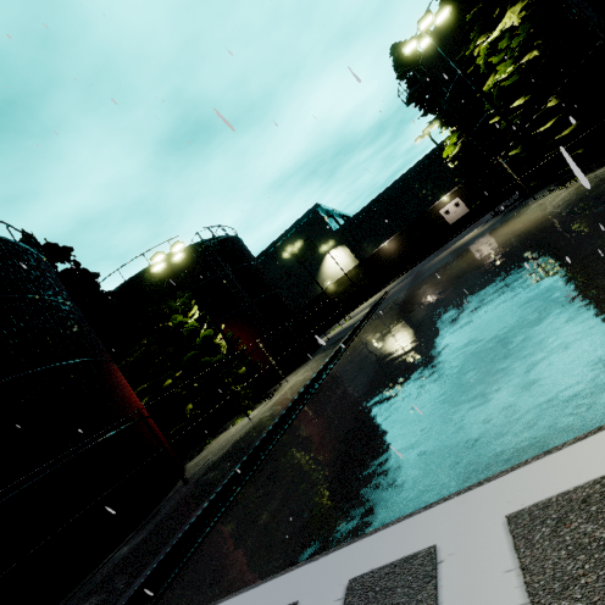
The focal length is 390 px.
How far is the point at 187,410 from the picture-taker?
21998 millimetres

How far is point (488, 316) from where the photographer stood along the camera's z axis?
7941 millimetres

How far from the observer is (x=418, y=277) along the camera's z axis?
3156 centimetres

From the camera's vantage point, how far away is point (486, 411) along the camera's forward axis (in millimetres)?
4490

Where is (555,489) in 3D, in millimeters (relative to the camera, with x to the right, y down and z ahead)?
(1711, 1279, 2844)

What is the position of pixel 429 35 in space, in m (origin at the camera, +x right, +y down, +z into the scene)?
(6.03, -12.80, 19.14)

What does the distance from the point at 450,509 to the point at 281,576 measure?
6.51ft

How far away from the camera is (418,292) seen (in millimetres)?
21196

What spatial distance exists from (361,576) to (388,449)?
2.09 m

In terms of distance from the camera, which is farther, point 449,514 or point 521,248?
point 521,248

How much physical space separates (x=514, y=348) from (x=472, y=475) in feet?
8.59

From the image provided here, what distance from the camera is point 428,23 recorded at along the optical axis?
61.2ft

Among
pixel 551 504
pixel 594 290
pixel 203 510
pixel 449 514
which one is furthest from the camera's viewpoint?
pixel 203 510

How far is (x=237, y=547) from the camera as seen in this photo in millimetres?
5587

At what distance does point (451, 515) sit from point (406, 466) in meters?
1.24

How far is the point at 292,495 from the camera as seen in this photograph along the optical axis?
6.02 metres

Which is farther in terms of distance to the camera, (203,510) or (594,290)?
(203,510)

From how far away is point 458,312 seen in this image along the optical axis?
33.1ft

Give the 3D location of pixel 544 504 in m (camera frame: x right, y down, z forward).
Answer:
(1.61, 1.35, 2.79)

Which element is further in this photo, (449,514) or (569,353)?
(569,353)

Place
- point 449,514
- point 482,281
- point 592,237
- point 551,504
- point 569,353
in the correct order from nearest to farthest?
point 551,504 < point 449,514 < point 569,353 < point 592,237 < point 482,281

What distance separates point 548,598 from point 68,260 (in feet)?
88.7

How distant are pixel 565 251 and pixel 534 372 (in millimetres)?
5224
